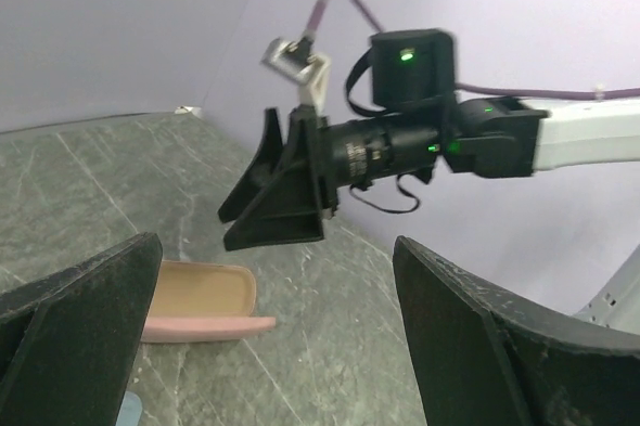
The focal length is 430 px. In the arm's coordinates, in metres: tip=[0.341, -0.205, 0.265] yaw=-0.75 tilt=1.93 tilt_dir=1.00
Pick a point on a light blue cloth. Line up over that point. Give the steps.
Light blue cloth: pixel (130, 413)
Where the gripper would land: below the image
Offset right in the image ≈ -0.025 m
Offset up in the image ≈ 0.093 m
Image right, in the arm's axes = (cos(yaw), sin(yaw)) = (cos(-0.75), sin(-0.75)) = (0.732, -0.682)
Image up, in the arm's axes = (-sin(yaw), cos(yaw)) = (0.682, 0.732)
Move = offset right * image right + offset up * image up = -0.025 * (0.732, -0.682) + 0.093 * (0.682, 0.732) = (0.045, 0.085) m
Target = tip + move = (0.341, -0.205) + (0.045, 0.085) = (0.386, -0.120) m
Distance to move = sqrt(0.045^2 + 0.085^2) = 0.096 m
Already lined up (within 0.02 m)? 0.096 >= 0.02, so no
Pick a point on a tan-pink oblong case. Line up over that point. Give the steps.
Tan-pink oblong case: pixel (202, 302)
Where the gripper would land: below the image
Offset right in the image ≈ 0.002 m
Offset up in the image ≈ 0.208 m
Image right, in the arm's axes = (cos(yaw), sin(yaw)) = (cos(-0.75), sin(-0.75)) = (0.732, -0.682)
Image up, in the arm's axes = (-sin(yaw), cos(yaw)) = (0.682, 0.732)
Move = offset right * image right + offset up * image up = 0.002 * (0.732, -0.682) + 0.208 * (0.682, 0.732) = (0.143, 0.151) m
Target = tip + move = (0.341, -0.205) + (0.143, 0.151) = (0.484, -0.054) m
Distance to move = sqrt(0.143^2 + 0.151^2) = 0.208 m
Already lined up (within 0.02 m)? 0.208 >= 0.02, so no
